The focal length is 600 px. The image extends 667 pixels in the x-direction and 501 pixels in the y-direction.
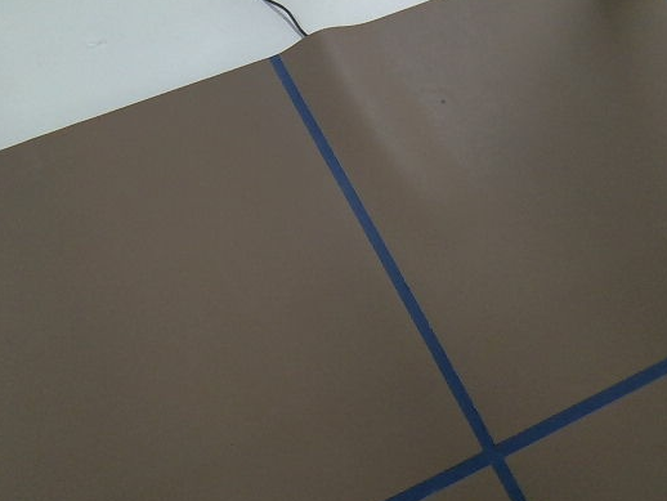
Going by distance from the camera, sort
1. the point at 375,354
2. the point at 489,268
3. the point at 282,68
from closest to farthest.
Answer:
the point at 375,354 < the point at 489,268 < the point at 282,68

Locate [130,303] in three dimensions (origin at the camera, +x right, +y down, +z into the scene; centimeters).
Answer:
(-15.8, 4.1, 46.5)

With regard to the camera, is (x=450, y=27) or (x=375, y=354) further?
(x=450, y=27)

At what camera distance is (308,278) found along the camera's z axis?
47.5 centimetres

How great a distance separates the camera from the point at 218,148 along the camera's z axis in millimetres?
525

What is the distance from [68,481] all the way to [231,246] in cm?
20.5

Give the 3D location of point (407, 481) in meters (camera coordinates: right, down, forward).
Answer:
(0.051, 0.159, 0.413)

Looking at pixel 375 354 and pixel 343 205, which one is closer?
pixel 375 354

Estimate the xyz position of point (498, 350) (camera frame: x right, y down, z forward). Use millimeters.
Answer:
(124, 76, 452)

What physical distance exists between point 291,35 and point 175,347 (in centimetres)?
43.2

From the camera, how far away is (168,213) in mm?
499

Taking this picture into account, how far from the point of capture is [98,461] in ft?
1.362

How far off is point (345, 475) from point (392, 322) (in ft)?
0.383

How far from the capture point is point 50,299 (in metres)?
0.465

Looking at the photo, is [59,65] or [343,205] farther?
[59,65]

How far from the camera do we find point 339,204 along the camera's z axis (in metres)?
0.504

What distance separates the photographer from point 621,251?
19.22 inches

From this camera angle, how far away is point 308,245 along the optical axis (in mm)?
488

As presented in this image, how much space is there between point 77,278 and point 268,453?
20.5 centimetres

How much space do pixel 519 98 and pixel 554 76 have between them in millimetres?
44

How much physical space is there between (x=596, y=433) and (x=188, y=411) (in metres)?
0.292

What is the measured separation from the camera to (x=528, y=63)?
1.866 ft

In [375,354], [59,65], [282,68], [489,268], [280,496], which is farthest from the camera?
[59,65]
